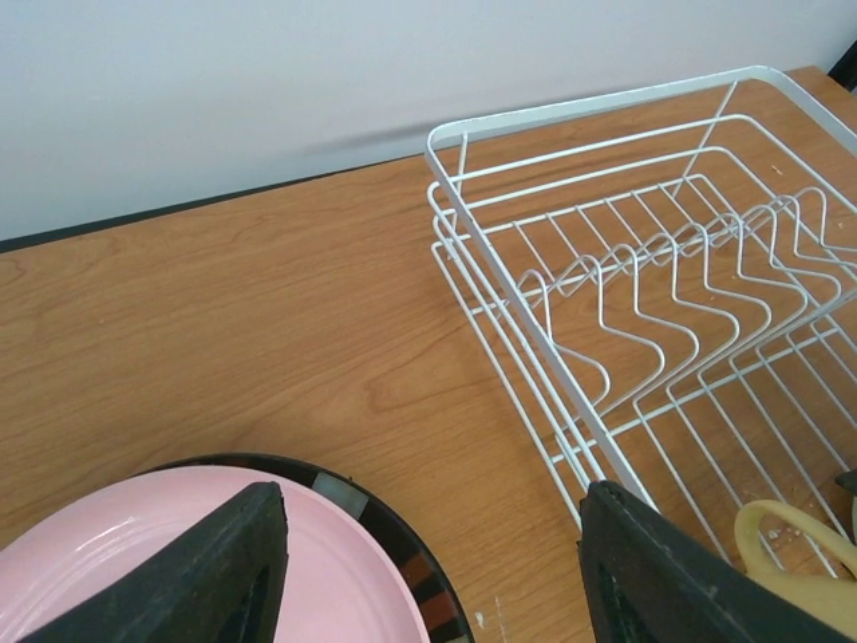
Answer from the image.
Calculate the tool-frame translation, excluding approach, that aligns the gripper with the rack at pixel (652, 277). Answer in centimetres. right by 18.2 centimeters / down by 7.4 centimeters
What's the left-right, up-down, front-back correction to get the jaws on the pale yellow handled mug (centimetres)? right by 18.4 centimeters / down by 14.5 centimeters / forward by 9.7 centimeters
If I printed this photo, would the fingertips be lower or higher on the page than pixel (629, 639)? higher
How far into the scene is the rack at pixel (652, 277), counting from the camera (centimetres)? about 42.8 centimeters
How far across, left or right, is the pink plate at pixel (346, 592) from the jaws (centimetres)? left by 3.8 centimeters
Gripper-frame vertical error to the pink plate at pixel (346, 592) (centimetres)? down by 13.9 centimeters
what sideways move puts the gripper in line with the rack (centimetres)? right by 18.2 centimeters
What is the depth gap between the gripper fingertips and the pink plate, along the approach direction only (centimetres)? about 9.2 centimeters
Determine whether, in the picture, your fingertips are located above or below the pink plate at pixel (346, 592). above
